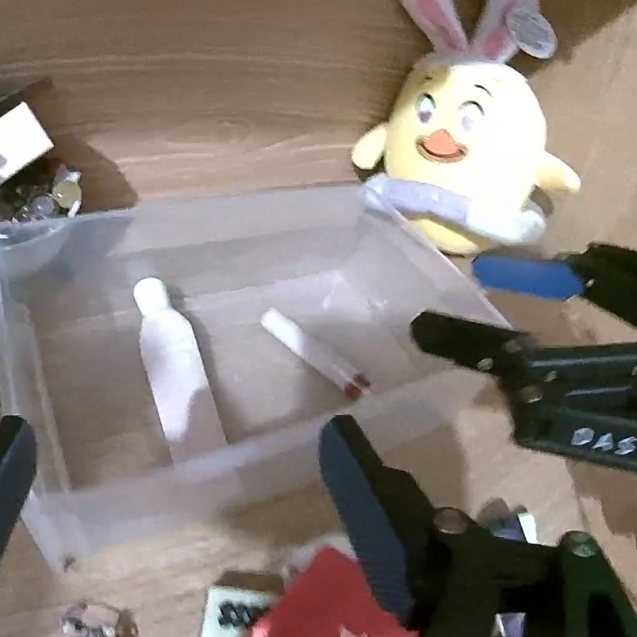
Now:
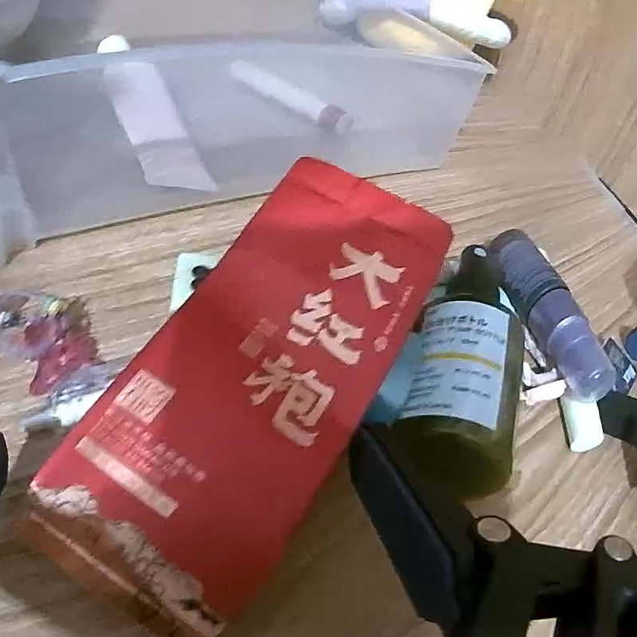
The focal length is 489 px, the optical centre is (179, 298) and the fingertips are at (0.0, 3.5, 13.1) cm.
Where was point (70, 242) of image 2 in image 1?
[117, 550]
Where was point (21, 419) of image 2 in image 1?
out of view
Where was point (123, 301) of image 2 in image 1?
[163, 612]
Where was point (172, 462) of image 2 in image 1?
out of view
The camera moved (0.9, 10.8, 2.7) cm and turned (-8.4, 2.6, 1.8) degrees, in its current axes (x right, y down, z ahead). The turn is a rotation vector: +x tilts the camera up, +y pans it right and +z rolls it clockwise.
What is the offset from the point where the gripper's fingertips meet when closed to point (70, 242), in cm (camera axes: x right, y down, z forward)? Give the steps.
Match in image 1: (117, 550)
Lens distortion: too large to triangulate
Estimated depth ≈ 18.8 cm
Right of the camera = (x − centre x) × depth ÷ focal length = (70 − 179) × 18.8 ÷ 489 = -4.2 cm
Down from the camera = (y − centre y) × depth ÷ focal length = (242 − 298) × 18.8 ÷ 489 = -2.2 cm
Offset = (right, down, depth) − fingertips = (-4.2, -2.2, 18.8) − (0.0, 3.5, 13.1) = (-4.2, -5.7, 5.7) cm
Between the fingers? no
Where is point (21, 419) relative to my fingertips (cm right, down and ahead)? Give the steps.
Match in image 1: out of view, so can't triangulate
Estimated depth ≈ 13.8 cm
Right of the camera ≈ -4.7 cm
Down from the camera ≈ 3.6 cm
Offset = (right, down, depth) − fingertips = (-4.7, 3.6, 13.8) − (0.0, 3.5, 13.1) = (-4.7, 0.1, 0.7) cm
Between the fingers? maybe
